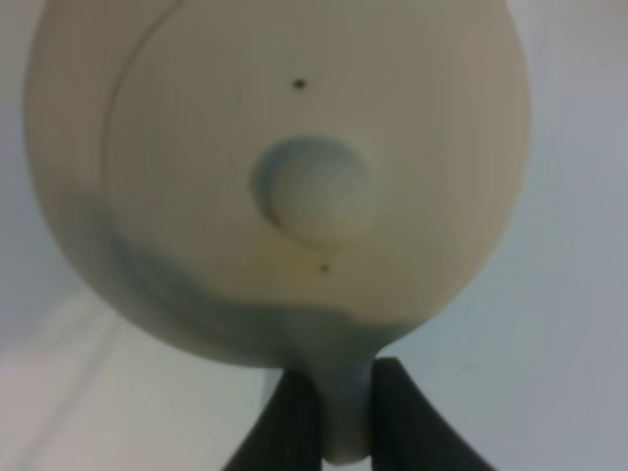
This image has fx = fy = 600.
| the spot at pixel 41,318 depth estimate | 196 millimetres |
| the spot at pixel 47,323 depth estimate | 199 millimetres |
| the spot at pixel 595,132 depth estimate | 290 millimetres |
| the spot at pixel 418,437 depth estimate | 86 millimetres |
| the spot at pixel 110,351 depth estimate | 234 millimetres |
